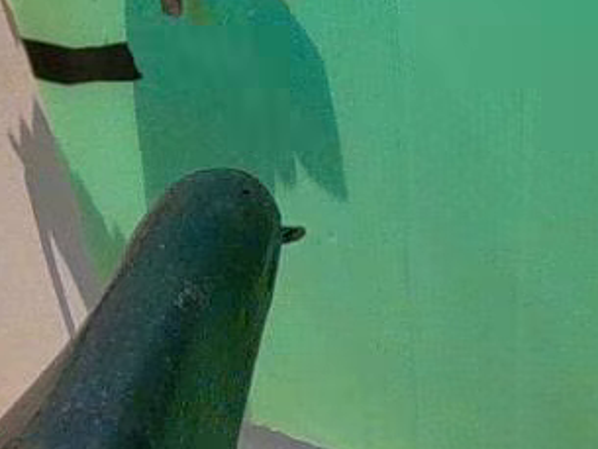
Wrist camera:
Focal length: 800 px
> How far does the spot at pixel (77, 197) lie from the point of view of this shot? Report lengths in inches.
15.5 inches
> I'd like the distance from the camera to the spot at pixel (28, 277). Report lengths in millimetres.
467 millimetres
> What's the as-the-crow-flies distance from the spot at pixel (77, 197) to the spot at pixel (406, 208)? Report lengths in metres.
0.180 metres
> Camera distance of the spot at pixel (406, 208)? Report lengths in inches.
11.1 inches
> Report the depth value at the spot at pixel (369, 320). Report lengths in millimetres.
324 millimetres
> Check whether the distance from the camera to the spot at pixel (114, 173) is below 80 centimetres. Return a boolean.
true
